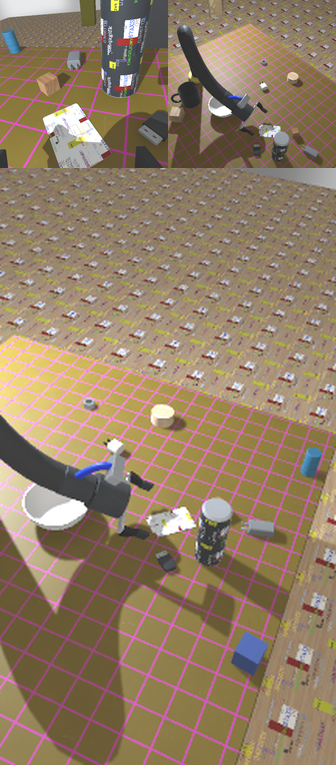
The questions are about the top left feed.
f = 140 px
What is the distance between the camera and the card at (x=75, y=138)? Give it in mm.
158 millimeters.
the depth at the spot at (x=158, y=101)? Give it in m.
0.194 meters.
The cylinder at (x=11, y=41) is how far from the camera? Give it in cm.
36.6 centimeters.
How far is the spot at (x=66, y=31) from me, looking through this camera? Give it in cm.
272.5 centimeters.
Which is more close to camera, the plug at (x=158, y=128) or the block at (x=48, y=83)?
The plug.
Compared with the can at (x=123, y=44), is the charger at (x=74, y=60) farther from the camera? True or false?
True.
